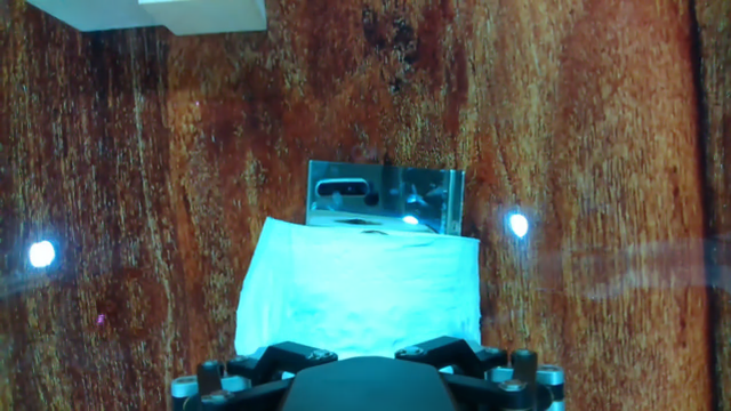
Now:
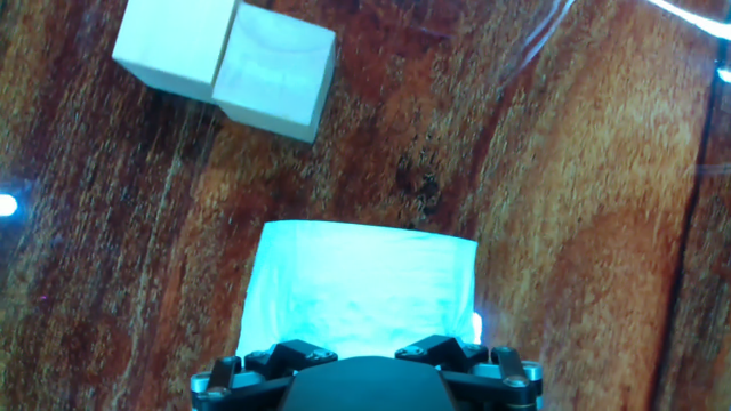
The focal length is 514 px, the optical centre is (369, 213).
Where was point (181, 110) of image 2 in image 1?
[123, 44]
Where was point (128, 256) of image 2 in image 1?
[128, 206]
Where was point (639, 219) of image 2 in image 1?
out of view
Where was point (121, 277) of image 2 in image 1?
[130, 229]
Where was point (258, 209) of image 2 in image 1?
[237, 118]
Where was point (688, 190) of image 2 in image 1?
out of view
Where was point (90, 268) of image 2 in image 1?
[97, 231]
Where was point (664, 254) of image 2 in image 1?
[672, 17]
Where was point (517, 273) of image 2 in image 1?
[524, 91]
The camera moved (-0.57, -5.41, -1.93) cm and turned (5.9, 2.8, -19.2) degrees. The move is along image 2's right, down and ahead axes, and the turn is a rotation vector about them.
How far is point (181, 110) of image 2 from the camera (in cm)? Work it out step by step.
In image 1: (123, 44)
Lens distortion: small
Corrected for the turn = (123, 44) rotated by (-5.9, -2.8, 19.2) degrees = (162, 23)
Parallax in y = 23 - 110 = -87 px
Pixels from centre = 23 - 213 = -190 px
Depth = (focal length * move down - pixels from centre * move ahead) / parallax = (514 * (-5.41) - (-190) * (-1.93)) / (-87) = (-2780.74 - 366.7) / (-87) = -3147.44 / (-87) = 36.2 cm
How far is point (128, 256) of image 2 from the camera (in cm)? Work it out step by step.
In image 1: (128, 206)
Lens distortion: small
Corrected for the turn = (128, 206) rotated by (-5.9, -2.8, 19.2) degrees = (105, 174)
Parallax in y = 174 - 256 = -82 px
Pixels from centre = 174 - 213 = -39 px
Depth = (focal length * move down - pixels from centre * move ahead) / parallax = (514 * (-5.41) - (-39) * (-1.93)) / (-82) = (-2780.74 - 75.27) / (-82) = -2856.01 / (-82) = 34.8 cm
